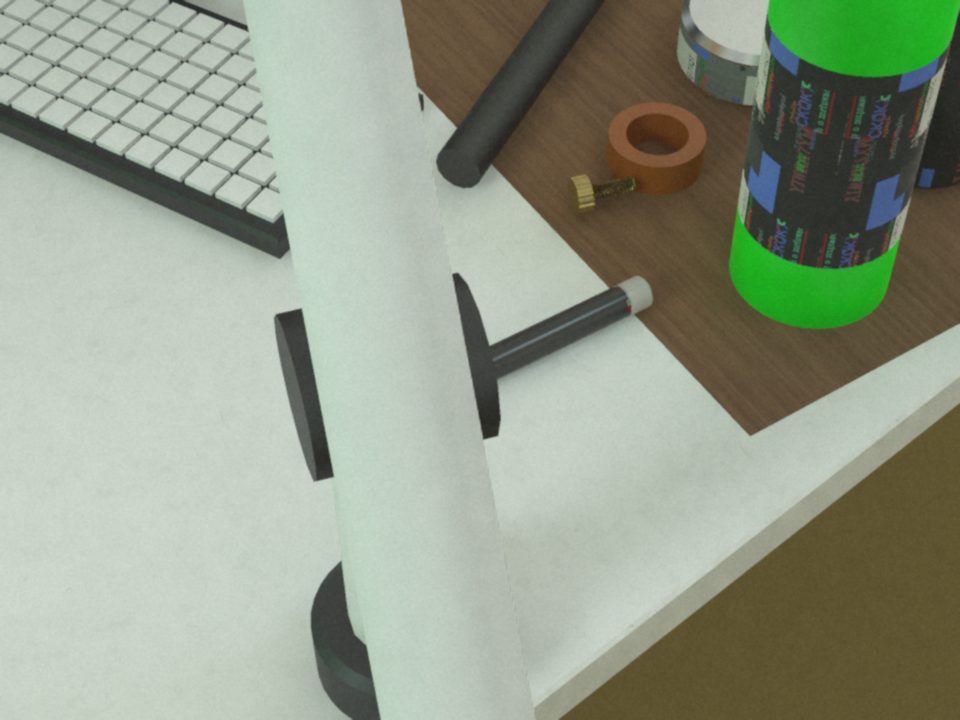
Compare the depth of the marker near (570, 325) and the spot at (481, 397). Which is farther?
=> marker near (570, 325)
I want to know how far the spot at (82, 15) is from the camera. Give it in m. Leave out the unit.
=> 0.906
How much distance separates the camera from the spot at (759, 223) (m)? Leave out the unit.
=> 0.745
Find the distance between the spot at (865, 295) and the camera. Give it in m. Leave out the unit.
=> 0.763
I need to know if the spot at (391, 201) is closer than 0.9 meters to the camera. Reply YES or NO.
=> YES
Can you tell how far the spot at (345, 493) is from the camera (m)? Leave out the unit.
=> 0.447
